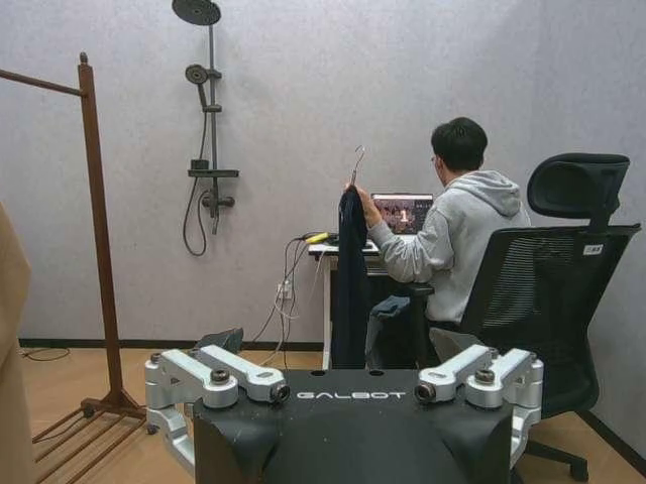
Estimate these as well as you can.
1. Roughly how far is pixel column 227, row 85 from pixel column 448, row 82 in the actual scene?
1.24 m
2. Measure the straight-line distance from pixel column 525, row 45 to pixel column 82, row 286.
2.95 m
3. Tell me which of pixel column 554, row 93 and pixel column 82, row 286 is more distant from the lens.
pixel column 82, row 286
